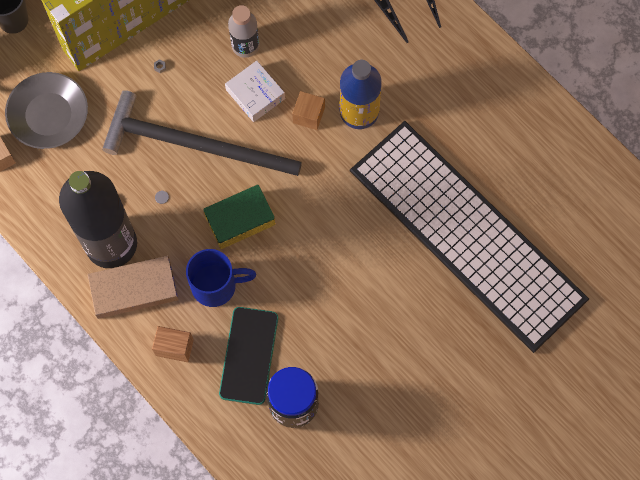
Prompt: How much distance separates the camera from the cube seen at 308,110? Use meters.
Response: 2.36

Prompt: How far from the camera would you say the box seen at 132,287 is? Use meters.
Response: 2.29

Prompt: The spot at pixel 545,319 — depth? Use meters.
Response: 2.28

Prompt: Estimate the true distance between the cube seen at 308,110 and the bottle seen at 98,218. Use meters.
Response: 0.45

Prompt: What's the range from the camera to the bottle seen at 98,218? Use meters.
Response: 2.10

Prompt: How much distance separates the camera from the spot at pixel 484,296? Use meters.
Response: 2.29

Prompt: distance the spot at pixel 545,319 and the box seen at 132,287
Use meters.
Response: 0.68

